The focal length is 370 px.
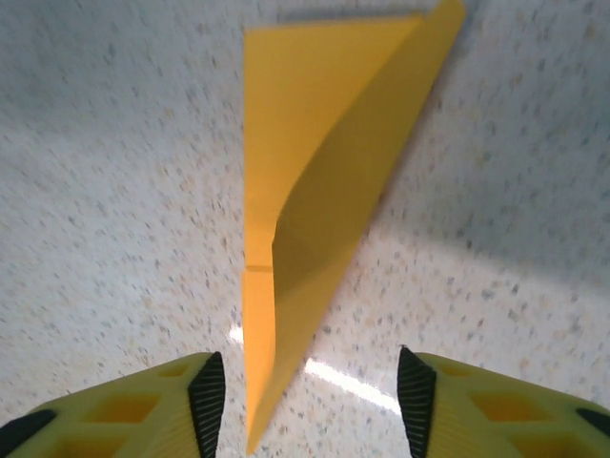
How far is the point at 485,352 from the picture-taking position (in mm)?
150

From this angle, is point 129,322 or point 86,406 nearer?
point 86,406

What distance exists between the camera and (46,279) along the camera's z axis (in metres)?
0.246

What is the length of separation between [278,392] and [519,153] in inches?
5.94

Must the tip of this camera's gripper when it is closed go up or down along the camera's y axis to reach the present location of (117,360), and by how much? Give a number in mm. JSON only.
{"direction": "down", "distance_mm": 43}

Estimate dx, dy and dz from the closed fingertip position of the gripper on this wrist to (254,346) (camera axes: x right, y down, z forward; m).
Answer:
(-0.027, 0.023, 0.095)

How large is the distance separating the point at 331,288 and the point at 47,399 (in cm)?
22.8

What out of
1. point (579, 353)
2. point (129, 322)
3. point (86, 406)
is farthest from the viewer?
point (129, 322)

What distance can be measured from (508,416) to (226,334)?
5.95 inches

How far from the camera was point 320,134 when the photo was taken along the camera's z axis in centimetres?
16.9

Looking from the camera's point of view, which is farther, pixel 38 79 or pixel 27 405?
pixel 27 405

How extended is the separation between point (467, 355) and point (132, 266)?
0.600ft

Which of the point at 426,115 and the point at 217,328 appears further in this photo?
the point at 217,328

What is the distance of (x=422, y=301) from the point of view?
158mm

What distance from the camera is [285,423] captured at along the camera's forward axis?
18.7 cm

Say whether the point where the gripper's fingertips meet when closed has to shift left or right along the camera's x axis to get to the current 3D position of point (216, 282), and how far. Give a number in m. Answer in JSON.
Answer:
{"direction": "left", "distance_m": 0.048}

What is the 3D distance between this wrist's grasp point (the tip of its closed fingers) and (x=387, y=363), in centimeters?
8.4

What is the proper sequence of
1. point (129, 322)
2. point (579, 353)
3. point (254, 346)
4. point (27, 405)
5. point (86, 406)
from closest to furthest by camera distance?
point (86, 406), point (579, 353), point (254, 346), point (129, 322), point (27, 405)

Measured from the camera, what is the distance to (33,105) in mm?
240

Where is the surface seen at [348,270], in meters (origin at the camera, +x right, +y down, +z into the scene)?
(0.019, 0.017, 0.169)

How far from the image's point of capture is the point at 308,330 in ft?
0.555

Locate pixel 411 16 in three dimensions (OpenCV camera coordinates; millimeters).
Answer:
(43, -89, 152)

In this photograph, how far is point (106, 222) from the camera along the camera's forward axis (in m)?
0.223

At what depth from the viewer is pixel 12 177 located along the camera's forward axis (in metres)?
0.252

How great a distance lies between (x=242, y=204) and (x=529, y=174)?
0.413 ft

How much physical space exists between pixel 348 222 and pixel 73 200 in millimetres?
182

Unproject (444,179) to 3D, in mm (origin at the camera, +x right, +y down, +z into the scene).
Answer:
(56, -22, 151)
